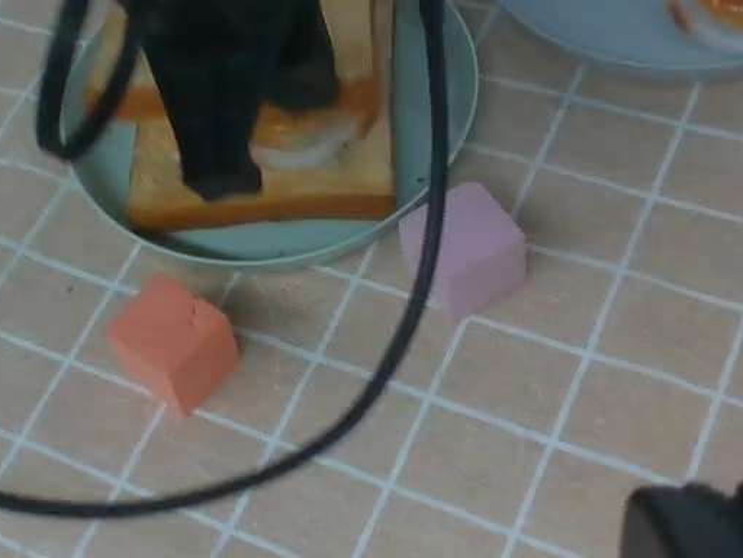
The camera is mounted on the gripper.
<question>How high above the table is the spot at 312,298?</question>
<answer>0 cm</answer>
